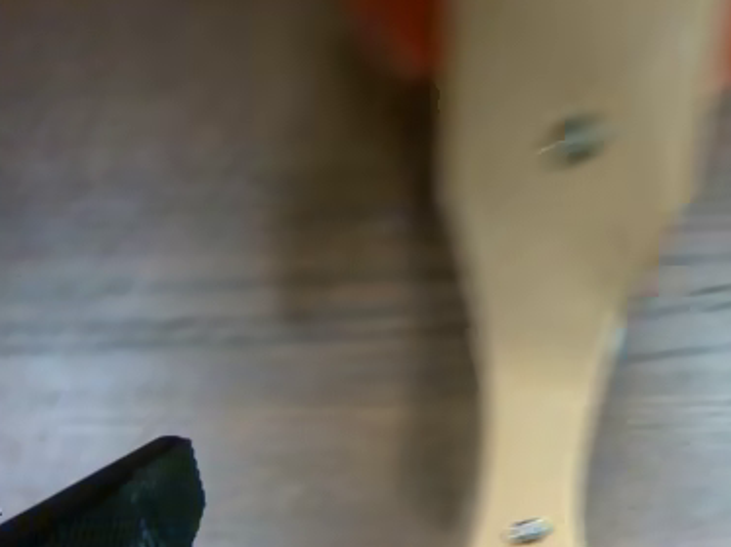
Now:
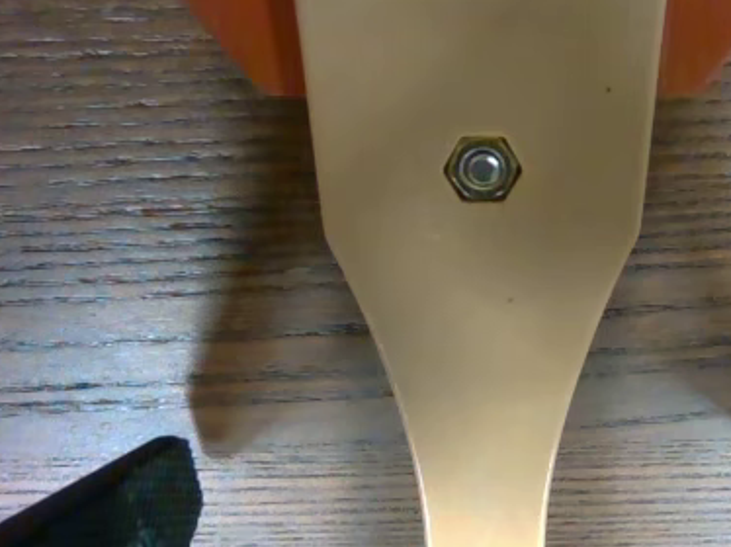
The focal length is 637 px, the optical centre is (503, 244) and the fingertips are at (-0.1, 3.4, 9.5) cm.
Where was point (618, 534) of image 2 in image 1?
[629, 455]
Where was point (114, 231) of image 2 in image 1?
[200, 181]
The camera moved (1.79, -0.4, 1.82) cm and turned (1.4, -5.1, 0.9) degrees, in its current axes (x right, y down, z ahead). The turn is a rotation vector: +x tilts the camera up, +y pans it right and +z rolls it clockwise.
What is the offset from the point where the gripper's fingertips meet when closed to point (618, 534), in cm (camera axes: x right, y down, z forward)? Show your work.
Match in image 1: (629, 455)
Lens distortion: small
Corrected for the turn = (629, 455) rotated by (-1.4, 5.1, -0.9) degrees = (694, 475)
Parallax in x = 694 - 618 = 76 px
Pixels from centre = 694 - 503 = 191 px
Depth = (focal length * move right - pixels from centre * move ahead) / parallax = (637 * 1.79 - 191 * 1.82) / 76 = (1140.23 - 347.62) / 76 = 792.61 / 76 = 10.4 cm
Right of the camera = (x - centre x) * depth / focal length = (618 - 503) * 10.4 / 637 = 1.9 cm
Down from the camera = (y - centre y) * depth / focal length = (534 - 244) * 10.4 / 637 = 4.7 cm
From the fingertips = (right, down, depth) - fingertips = (1.9, 4.7, 10.4) - (-0.1, 3.4, 9.5) = (2.0, 1.3, 0.9) cm
Is that point where the fingertips would close? maybe
